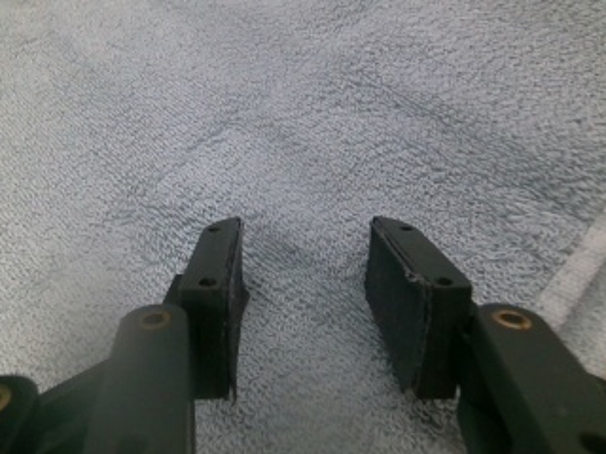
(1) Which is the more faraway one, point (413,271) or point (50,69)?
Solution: Point (50,69)
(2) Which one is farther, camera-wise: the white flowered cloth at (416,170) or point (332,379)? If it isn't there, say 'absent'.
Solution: absent
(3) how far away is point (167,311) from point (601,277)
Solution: 96 mm
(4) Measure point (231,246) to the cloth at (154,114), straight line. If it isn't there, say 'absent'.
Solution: 103 mm
